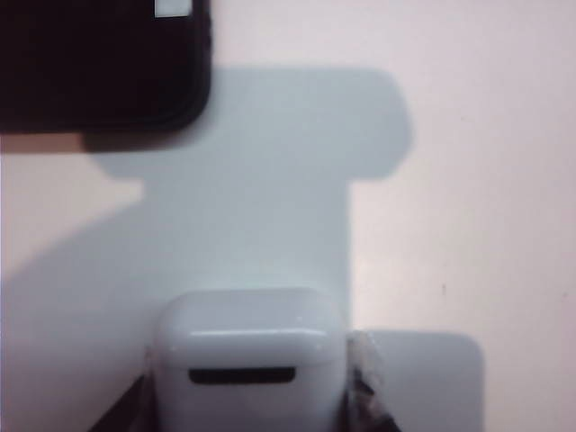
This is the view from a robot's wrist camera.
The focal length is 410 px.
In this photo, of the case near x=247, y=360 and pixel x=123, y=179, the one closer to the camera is the case near x=247, y=360.
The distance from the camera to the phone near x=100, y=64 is 9.5 centimeters.
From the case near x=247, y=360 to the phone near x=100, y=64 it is 7.4 centimeters.
